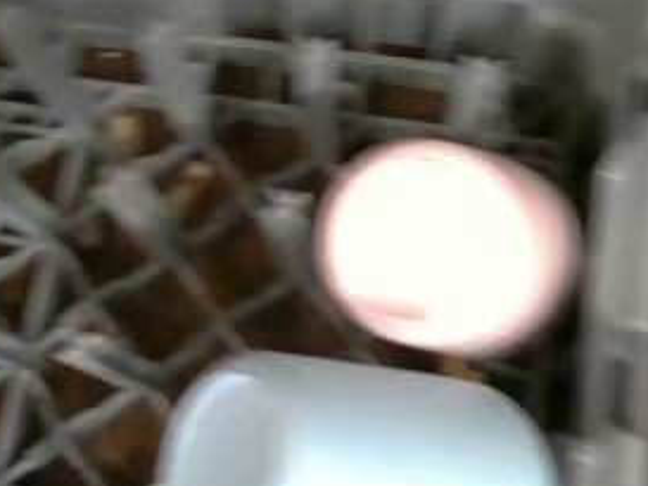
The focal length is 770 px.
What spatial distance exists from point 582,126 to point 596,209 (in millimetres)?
53

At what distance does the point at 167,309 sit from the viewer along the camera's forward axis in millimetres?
318

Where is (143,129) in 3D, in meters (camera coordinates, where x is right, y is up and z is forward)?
(-0.080, 0.050, 0.347)

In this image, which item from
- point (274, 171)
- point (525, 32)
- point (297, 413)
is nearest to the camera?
point (297, 413)

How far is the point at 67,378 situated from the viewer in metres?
0.31

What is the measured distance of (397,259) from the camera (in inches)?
8.42

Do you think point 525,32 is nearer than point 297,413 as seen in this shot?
No

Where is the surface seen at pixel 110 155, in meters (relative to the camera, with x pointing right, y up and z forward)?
(-0.093, 0.038, 0.338)

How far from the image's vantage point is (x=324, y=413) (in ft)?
0.62

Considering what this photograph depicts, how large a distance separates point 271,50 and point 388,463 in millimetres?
209

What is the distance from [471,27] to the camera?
31.2 cm

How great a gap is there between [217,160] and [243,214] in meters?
0.03

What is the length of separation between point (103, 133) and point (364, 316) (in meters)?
0.18

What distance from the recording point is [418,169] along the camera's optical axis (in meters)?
0.21

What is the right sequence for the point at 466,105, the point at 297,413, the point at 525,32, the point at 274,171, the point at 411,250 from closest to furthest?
the point at 297,413
the point at 411,250
the point at 466,105
the point at 525,32
the point at 274,171

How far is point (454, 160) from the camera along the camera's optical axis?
21.2 cm

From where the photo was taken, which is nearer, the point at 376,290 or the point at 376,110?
the point at 376,290

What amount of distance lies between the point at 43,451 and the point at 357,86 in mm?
198

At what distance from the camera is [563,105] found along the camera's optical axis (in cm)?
32.5

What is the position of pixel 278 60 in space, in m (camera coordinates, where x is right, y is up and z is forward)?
(-0.020, 0.079, 0.341)

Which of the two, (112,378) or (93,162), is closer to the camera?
(112,378)

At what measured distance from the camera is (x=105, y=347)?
0.968ft

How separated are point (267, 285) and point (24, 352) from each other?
0.332 feet
